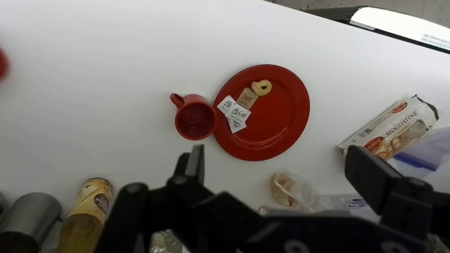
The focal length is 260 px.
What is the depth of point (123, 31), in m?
0.533
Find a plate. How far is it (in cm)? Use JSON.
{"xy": [281, 119], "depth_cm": 67.0}
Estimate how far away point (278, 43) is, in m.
0.602
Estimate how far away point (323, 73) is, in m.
0.652
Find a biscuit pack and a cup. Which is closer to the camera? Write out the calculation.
Biscuit pack: at (390, 128), depth ≈ 66.7 cm
Cup: at (195, 121), depth ≈ 60.5 cm
Comparison: 60.5 < 66.7
Answer: cup
